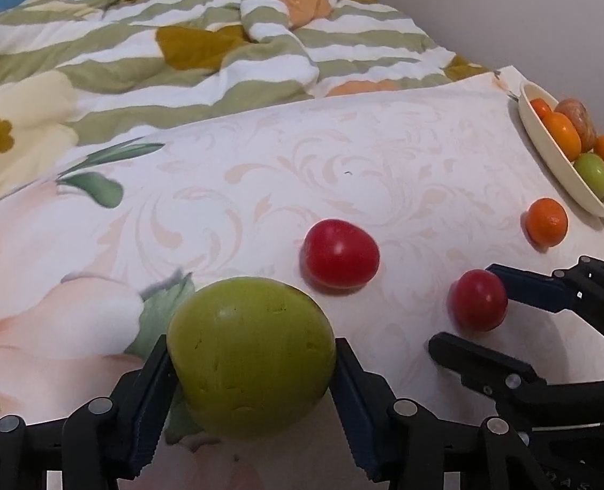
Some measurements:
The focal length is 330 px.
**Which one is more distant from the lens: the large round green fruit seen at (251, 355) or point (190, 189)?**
point (190, 189)

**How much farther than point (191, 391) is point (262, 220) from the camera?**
approx. 0.076 metres

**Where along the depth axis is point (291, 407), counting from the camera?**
approx. 0.086 metres

